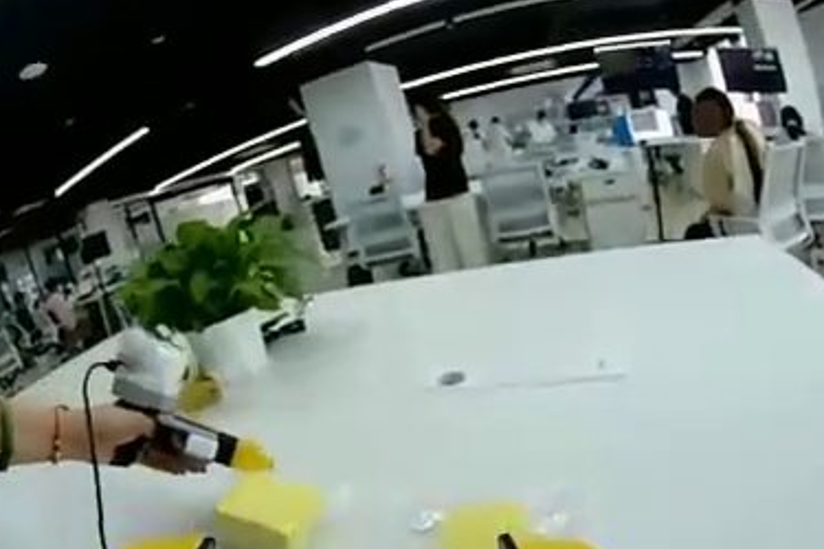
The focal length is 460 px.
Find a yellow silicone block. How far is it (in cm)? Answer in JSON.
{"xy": [269, 514], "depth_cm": 41.5}
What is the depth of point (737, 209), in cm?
159.5
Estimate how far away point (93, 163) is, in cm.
459.8
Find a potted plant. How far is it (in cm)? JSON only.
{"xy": [205, 288], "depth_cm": 75.4}
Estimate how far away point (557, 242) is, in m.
3.131
